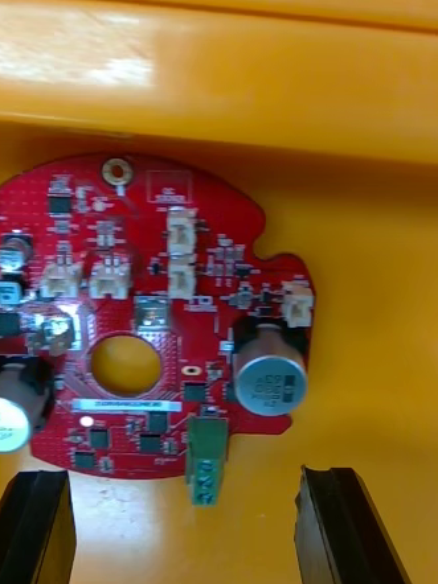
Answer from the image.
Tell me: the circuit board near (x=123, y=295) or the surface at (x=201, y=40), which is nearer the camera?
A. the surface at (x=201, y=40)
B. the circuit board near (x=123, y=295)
A
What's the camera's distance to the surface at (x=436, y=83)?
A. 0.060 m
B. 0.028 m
A
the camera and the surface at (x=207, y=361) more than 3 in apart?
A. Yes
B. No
A
